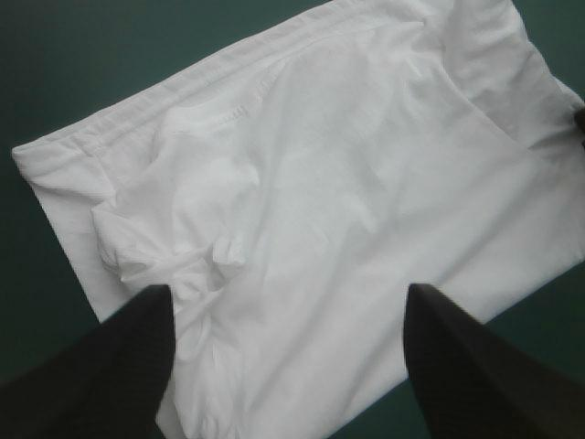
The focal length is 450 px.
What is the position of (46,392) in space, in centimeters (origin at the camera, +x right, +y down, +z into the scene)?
(-3.7, 3.0, 7.0)

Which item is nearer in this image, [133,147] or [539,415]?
[539,415]

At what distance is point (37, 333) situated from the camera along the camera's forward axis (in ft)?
1.070

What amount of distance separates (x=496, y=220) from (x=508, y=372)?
35.5 cm

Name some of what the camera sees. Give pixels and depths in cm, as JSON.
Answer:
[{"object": "white T-shirt", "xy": [347, 165], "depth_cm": 38.7}]

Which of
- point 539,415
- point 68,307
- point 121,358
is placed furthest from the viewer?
point 68,307

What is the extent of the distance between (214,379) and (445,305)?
26.2 centimetres

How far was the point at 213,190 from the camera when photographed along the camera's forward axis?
0.357 metres

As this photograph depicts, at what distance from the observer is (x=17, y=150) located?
1.126 ft

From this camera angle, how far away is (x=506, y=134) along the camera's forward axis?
41.5 cm

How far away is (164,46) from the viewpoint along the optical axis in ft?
1.245

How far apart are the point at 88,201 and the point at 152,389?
275 millimetres

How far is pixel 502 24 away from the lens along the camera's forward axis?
430mm

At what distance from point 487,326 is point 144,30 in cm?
37.8

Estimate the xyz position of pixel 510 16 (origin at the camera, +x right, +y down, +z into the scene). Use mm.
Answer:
(210, -171, 432)

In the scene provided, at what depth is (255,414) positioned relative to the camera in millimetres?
331

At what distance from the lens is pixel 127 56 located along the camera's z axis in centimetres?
37.2

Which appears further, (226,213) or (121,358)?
(226,213)
